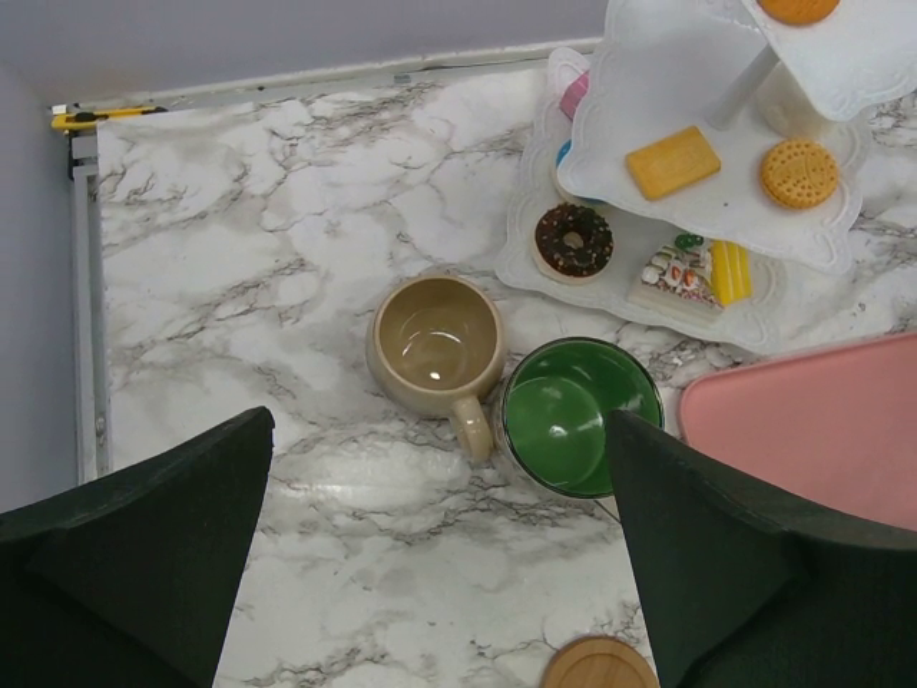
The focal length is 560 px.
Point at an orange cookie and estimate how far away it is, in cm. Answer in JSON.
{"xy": [800, 175], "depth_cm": 36.5}
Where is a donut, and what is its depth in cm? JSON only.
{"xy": [575, 242], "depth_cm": 47.1}
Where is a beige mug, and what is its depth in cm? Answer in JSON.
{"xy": [434, 340], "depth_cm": 44.7}
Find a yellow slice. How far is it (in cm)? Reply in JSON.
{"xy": [731, 285], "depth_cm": 47.7}
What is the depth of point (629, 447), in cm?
12.9
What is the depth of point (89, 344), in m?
0.46
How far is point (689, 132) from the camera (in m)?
0.37
